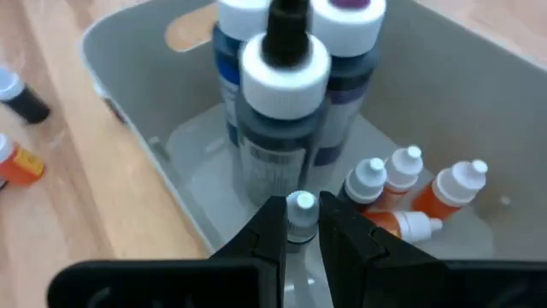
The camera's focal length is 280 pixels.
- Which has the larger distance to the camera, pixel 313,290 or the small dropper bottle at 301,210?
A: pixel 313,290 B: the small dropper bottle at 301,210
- A
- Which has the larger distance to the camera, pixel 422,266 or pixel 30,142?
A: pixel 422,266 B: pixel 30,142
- B
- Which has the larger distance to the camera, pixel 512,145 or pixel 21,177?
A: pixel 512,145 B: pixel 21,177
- B
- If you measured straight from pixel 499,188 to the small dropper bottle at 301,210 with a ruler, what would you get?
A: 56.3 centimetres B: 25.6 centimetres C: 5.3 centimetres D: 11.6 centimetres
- D
